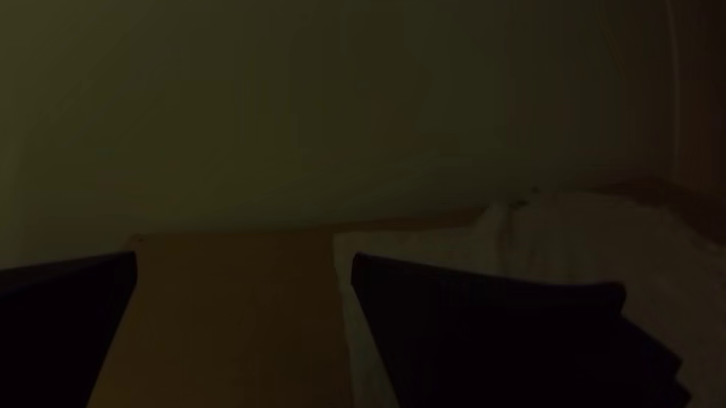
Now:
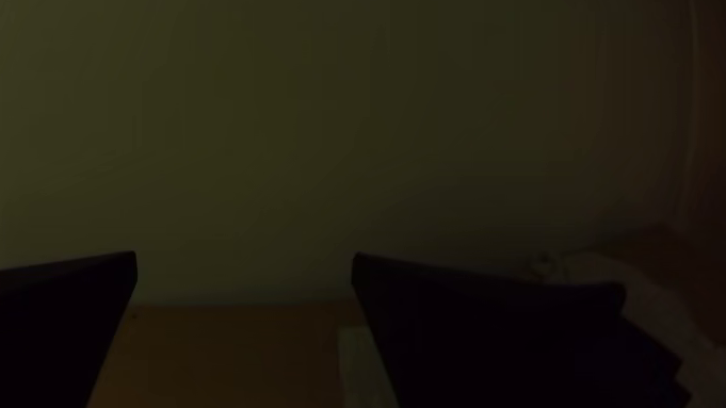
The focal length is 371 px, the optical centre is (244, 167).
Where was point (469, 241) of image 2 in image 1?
[453, 168]
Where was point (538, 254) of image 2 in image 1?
[525, 189]
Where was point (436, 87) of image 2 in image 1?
[405, 23]
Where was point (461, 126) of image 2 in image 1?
[431, 56]
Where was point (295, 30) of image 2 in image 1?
out of view
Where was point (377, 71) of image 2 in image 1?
[352, 8]
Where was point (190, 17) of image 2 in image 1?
out of view
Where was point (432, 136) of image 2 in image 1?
[405, 64]
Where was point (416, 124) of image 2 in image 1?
[389, 53]
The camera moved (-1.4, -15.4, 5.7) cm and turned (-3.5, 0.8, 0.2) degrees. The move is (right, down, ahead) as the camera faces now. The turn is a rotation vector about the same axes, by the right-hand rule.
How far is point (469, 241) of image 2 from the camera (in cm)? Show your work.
Same point in image 1: (453, 168)
Lens distortion: too large to triangulate
Estimated depth: about 50.6 cm
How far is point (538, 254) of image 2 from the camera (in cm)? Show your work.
Same point in image 1: (525, 189)
Lens distortion: too large to triangulate
Estimated depth: about 50.3 cm
